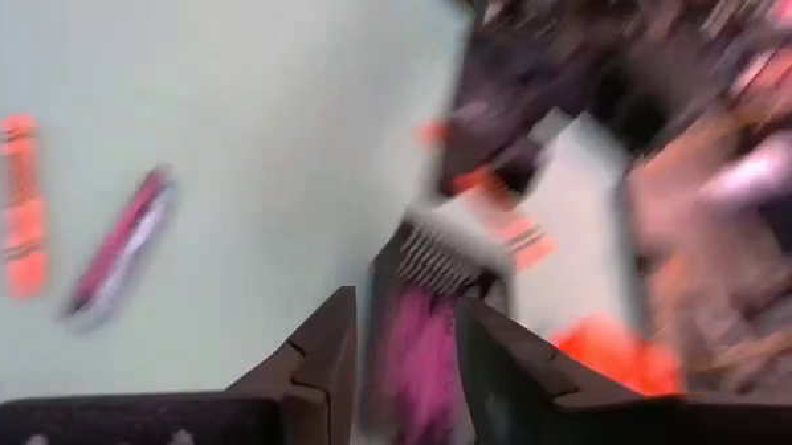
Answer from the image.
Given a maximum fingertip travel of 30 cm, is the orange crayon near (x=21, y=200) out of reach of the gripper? Nope
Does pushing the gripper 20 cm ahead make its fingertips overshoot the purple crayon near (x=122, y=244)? Yep
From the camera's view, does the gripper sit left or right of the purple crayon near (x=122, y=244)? Right
